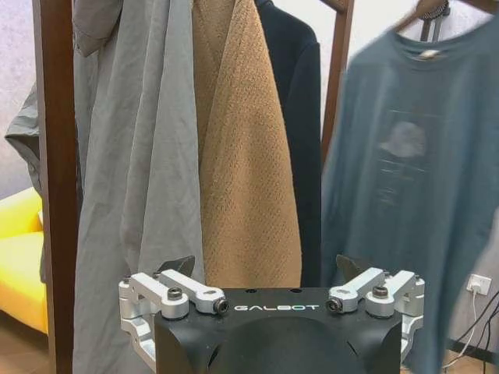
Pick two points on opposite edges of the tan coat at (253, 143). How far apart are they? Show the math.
Real size: about 9.8 cm
Edge pixels: (202, 146), (287, 142)
Size in pixels = sqrt((287 - 202)^2 + (146 - 142)^2) = 85 px
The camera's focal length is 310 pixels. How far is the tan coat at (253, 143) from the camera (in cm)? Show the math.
Distance = focal length * real size / size in pixels = 310 * 9.8 / 85 = 35.7 cm
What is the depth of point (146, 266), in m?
0.297
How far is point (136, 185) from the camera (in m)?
0.302
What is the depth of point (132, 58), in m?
0.337
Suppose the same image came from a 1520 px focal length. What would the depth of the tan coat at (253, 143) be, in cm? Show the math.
Distance = focal length * real size / size in pixels = 1520 * 9.8 / 85 = 175.2 cm
